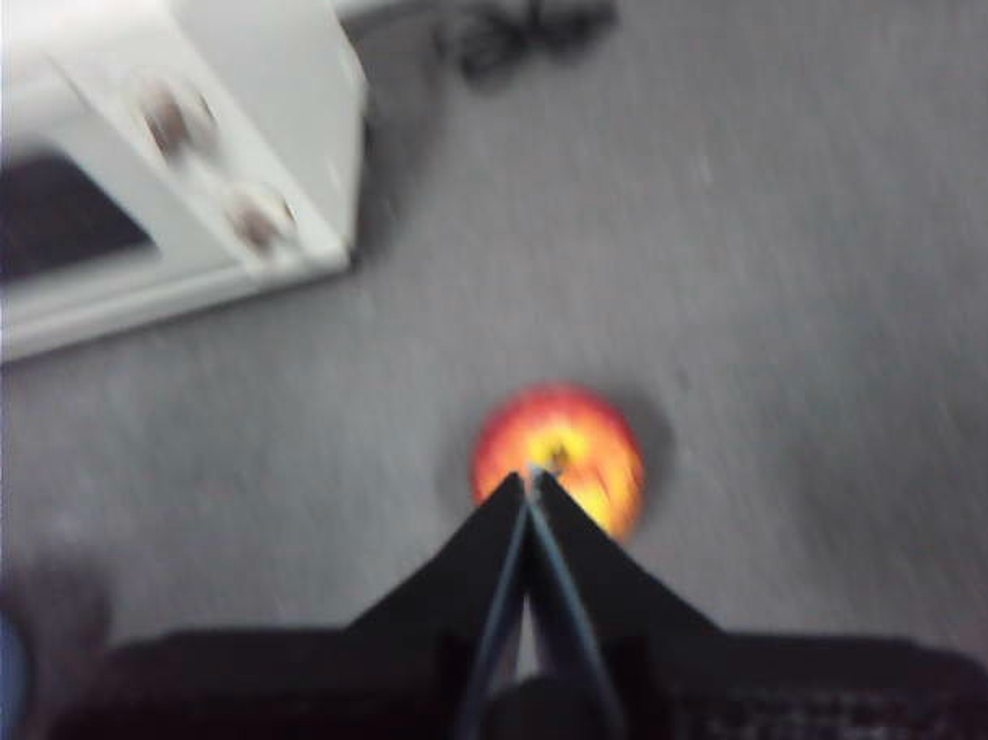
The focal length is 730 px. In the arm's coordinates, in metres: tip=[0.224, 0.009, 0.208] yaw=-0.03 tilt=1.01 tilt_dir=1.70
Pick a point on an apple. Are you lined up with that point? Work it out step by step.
Apple: at (557, 427)
Where the gripper would land if lowered vertically: (647, 701)
Gap right in the image ≈ -0.022 m
Gap up in the image ≈ 0.088 m
Image right, in the arm's axes = (cos(yaw), sin(yaw)) = (cos(-0.03), sin(-0.03)) = (1.000, -0.030)
Image up, in the arm's axes = (-sin(yaw), cos(yaw)) = (0.030, 1.000)
Move = gap right × image right + gap up × image up = -0.022 × (1.000, -0.030) + 0.088 × (0.030, 1.000) = (-0.019, 0.089) m
New position = tip + move = (0.224, 0.009) + (-0.019, 0.089) = (0.205, 0.098) m
Distance to move = √((-0.019)² + 0.089²) = 0.091 m
Lined up (within 0.02 m)? 0.091 ≥ 0.02, so no
